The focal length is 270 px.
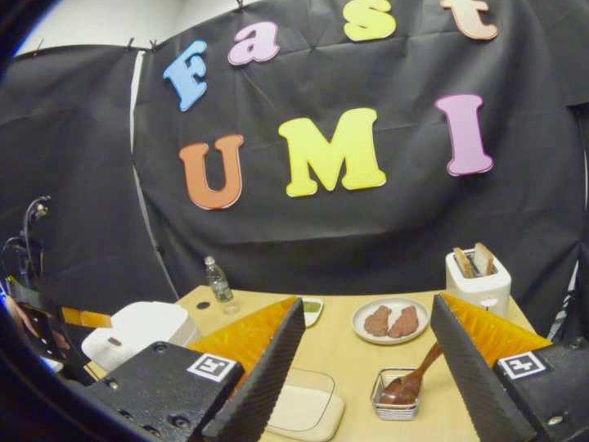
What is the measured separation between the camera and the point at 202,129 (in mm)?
974

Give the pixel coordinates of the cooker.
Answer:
[137, 332]

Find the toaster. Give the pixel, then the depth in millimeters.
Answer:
(477, 285), 427 millimeters

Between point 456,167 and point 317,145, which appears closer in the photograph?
point 456,167

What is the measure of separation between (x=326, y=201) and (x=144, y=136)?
87.6 cm

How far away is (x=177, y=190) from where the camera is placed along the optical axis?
103.7 centimetres

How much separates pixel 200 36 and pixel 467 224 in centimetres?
144.8

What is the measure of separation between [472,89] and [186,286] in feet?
5.03

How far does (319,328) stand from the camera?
68.1 cm

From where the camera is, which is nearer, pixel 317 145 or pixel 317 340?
pixel 317 340

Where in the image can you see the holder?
(396, 398)

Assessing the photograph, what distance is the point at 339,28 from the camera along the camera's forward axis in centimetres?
74.8

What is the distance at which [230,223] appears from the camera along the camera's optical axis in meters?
1.04

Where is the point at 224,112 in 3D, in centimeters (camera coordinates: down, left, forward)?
(-46.9, 30.4, 94.8)

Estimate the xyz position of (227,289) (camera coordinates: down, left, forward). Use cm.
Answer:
(25.0, 22.9, 81.7)

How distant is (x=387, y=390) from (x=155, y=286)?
115.0 cm

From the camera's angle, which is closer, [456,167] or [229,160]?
[456,167]

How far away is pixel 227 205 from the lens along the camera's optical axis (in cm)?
102.9

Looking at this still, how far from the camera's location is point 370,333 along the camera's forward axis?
1.929ft

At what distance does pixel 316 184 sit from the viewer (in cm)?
91.4
